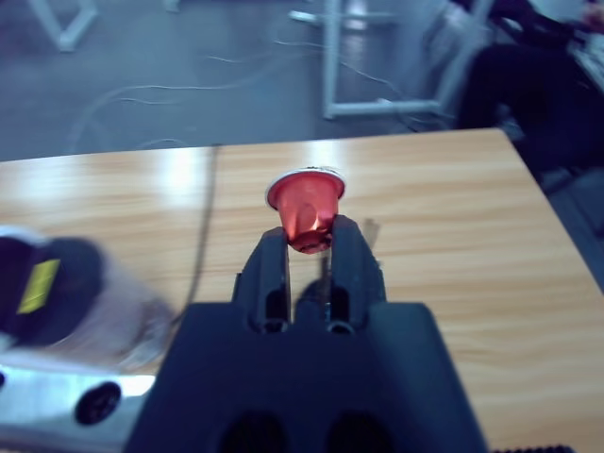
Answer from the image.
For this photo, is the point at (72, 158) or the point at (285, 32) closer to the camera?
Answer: The point at (72, 158).
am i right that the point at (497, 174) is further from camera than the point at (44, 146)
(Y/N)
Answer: N.
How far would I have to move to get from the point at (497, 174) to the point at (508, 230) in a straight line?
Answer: 12.5 cm.
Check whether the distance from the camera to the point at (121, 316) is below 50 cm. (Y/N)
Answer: Y.
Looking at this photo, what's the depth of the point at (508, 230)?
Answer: 45.4 cm.
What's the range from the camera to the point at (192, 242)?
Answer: 44.8 cm.
